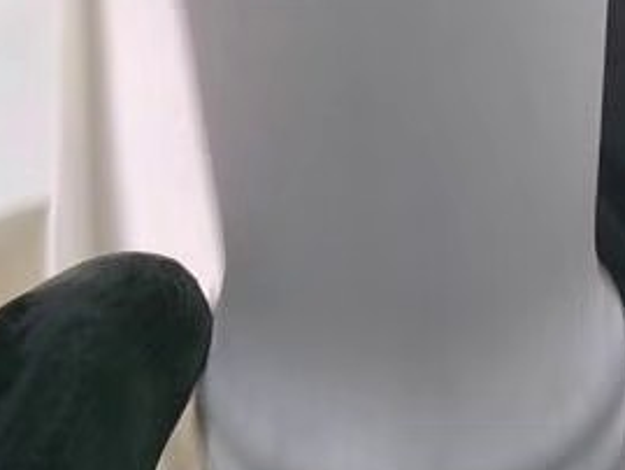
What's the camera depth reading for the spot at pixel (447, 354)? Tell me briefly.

Relative to the camera, the spot at pixel (447, 354) sits at a depth of 8.7 cm.

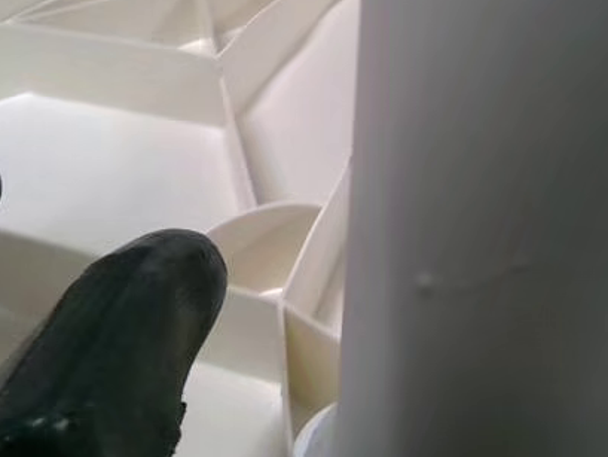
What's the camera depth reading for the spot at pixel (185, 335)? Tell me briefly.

Relative to the camera, the spot at pixel (185, 335) sits at a depth of 8.0 cm.

